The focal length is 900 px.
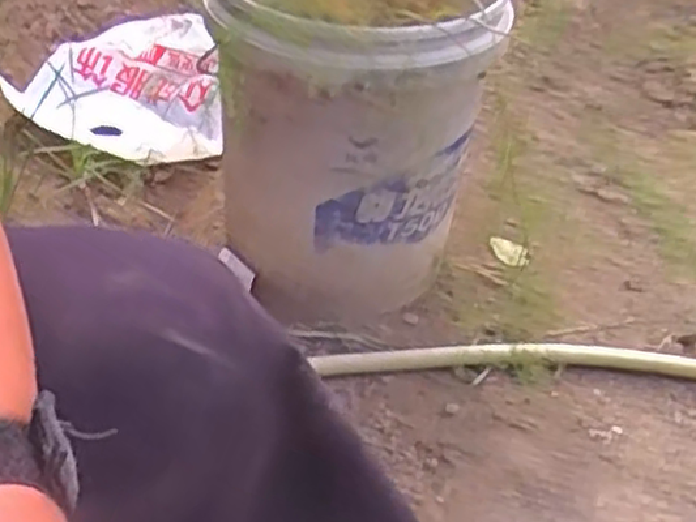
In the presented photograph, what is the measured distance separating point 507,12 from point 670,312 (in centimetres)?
42.4

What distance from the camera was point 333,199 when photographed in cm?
88.9

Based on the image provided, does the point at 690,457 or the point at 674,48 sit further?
the point at 674,48

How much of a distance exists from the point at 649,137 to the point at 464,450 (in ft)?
2.12

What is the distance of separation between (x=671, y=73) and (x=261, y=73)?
90.5cm

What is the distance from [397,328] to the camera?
1004 mm

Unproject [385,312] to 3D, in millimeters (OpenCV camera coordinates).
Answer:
(41, 57, 1002)

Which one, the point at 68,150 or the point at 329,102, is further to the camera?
the point at 68,150

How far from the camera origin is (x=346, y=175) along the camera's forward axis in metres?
0.87

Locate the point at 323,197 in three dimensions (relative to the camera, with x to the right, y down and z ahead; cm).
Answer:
(-2.5, -6.3, 89.0)

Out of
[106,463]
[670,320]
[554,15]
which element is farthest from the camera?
[554,15]

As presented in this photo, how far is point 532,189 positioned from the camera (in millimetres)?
1219

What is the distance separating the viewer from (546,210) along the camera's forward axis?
117.7 centimetres

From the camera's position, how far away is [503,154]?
1.29 meters

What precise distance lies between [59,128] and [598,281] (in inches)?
28.13

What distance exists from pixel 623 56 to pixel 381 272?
30.23 inches

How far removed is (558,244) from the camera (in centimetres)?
112.8

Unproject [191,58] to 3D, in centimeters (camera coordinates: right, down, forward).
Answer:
(-22.4, -29.1, 126.7)

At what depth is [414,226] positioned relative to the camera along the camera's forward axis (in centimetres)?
94.3

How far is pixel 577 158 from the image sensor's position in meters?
1.31

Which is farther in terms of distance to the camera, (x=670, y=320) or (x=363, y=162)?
(x=670, y=320)

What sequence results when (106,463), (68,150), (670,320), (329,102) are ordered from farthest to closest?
(68,150) → (670,320) → (329,102) → (106,463)

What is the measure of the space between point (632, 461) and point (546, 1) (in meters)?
1.01
